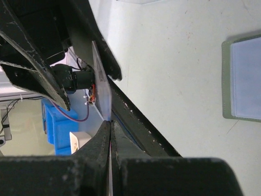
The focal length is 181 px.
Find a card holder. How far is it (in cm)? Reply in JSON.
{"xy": [259, 79], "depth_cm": 21.0}
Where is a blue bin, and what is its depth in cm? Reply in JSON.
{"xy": [56, 126], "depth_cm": 77.7}
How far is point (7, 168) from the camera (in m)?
0.033
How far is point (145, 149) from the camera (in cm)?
41.6
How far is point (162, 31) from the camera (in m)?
0.331
